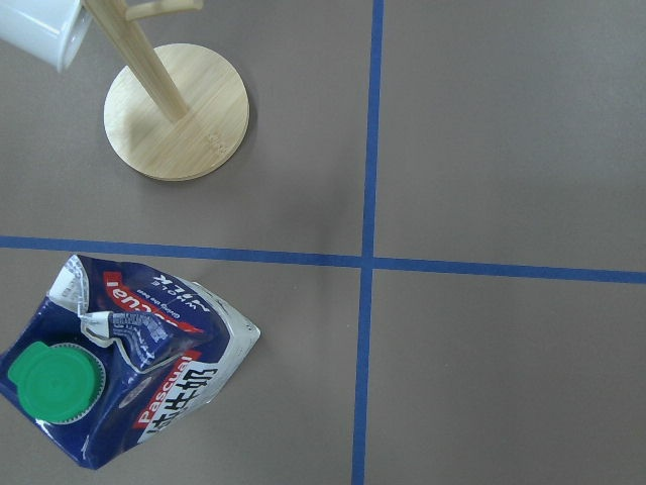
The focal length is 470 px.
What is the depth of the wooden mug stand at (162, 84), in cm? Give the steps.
Actual size ≈ 11.6 cm
Endpoints: (108, 94), (236, 72)
Apparent size = √((236 − 108)² + (94 − 72)²) = 130 px
Distance from the camera = focal length × actual size ÷ apparent size = 470 × 11.6 ÷ 130 = 41.9 cm
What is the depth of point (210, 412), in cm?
38.2
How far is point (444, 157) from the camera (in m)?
0.419
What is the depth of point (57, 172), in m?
0.417
